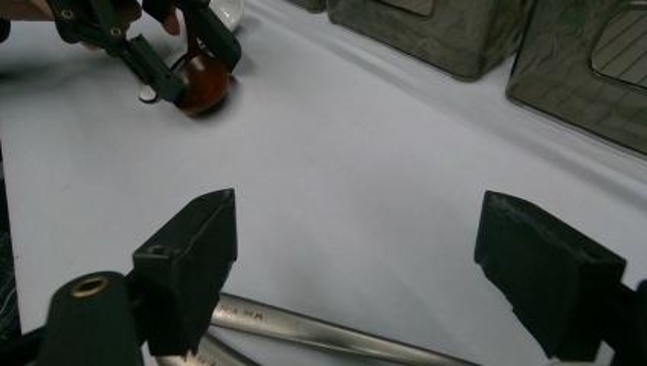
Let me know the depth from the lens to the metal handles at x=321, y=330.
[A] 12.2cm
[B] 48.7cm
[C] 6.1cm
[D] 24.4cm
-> A
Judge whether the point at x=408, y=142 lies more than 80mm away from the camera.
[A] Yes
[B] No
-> A
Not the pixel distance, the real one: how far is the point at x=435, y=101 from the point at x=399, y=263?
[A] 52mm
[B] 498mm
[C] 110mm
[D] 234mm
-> C
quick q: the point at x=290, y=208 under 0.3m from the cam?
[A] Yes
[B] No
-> A
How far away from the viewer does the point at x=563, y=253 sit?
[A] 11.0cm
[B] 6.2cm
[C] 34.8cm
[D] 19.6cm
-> B
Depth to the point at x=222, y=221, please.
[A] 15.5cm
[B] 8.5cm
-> B
